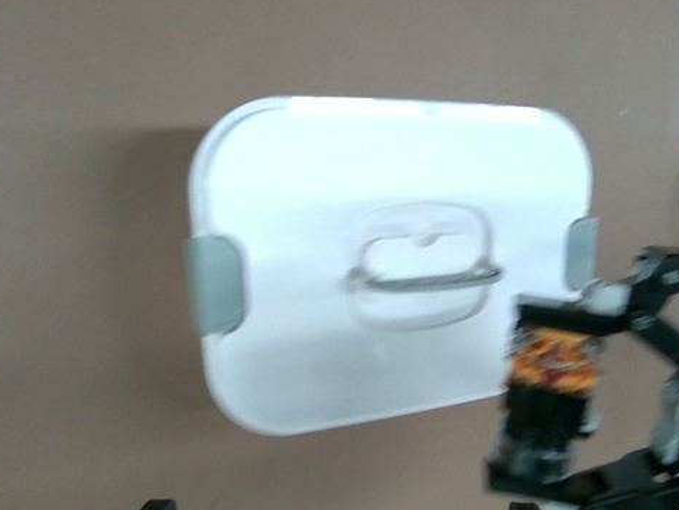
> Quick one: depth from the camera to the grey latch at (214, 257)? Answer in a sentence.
The camera is 36 cm from the grey latch at (214, 257).
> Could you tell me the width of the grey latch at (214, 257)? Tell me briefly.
Close to 3 cm.
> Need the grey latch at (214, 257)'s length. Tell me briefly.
6 cm, roughly.
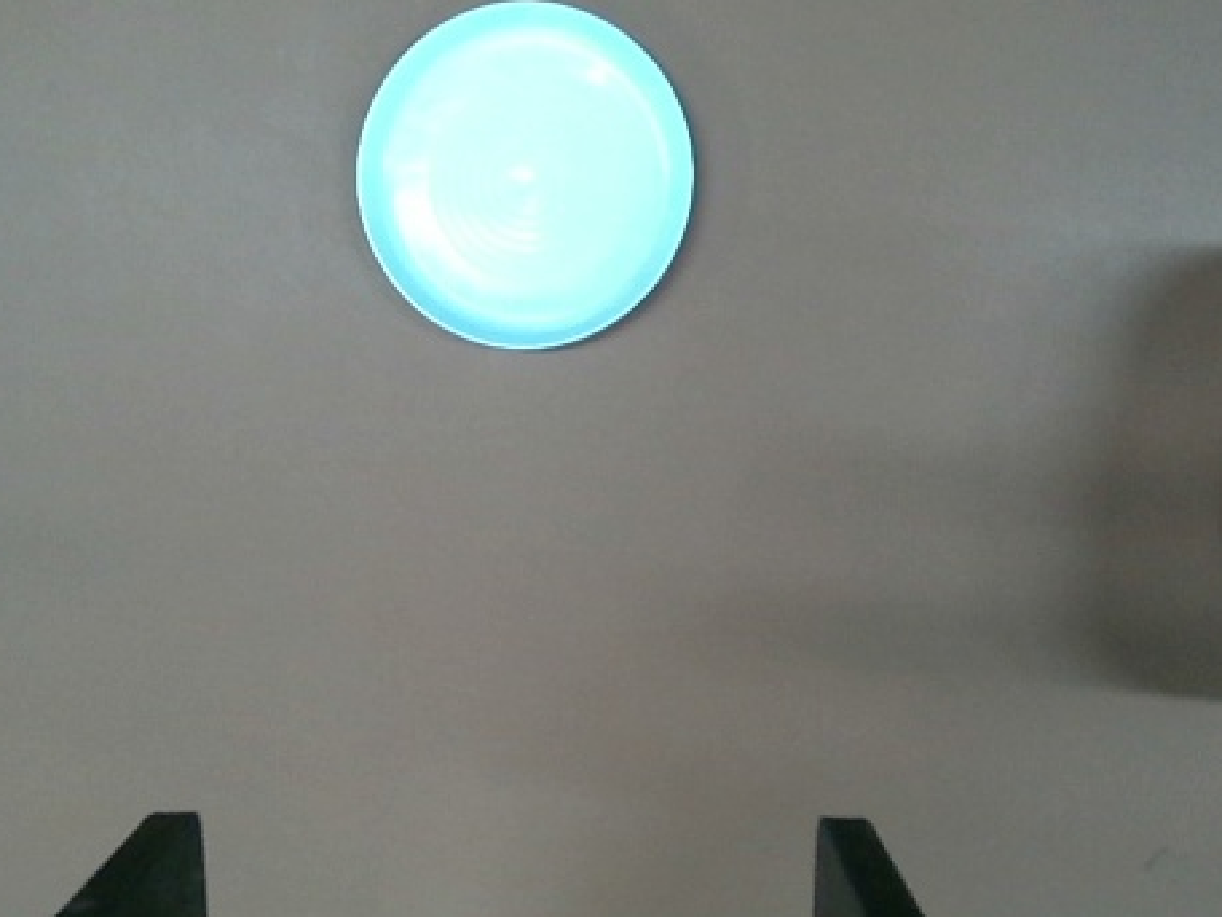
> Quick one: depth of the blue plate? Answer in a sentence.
The camera is 58 cm from the blue plate.
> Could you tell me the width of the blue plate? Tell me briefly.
Close to 18 cm.
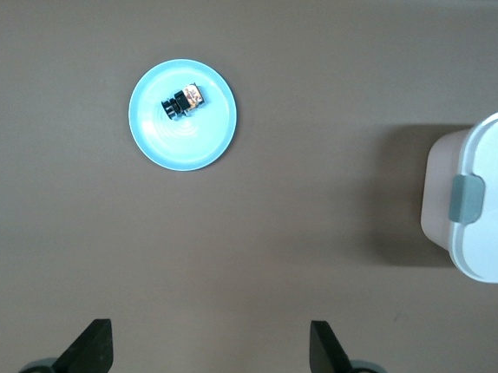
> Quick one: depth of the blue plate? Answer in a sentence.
The camera is 59 cm from the blue plate.
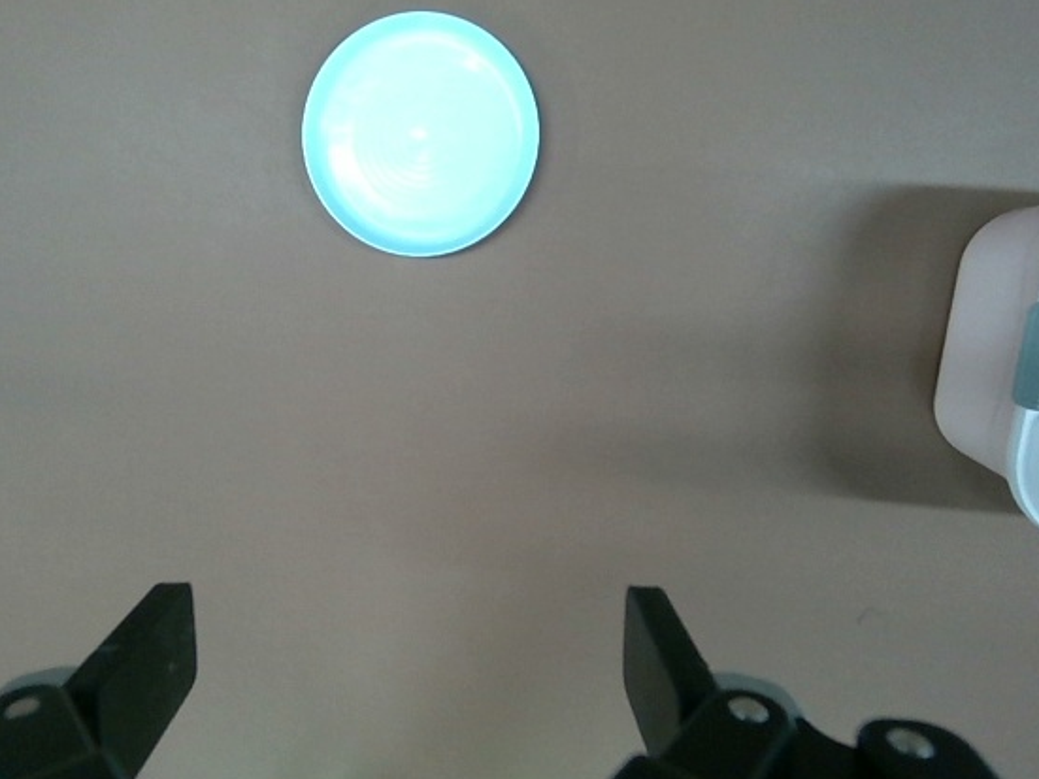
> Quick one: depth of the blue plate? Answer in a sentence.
The camera is 58 cm from the blue plate.
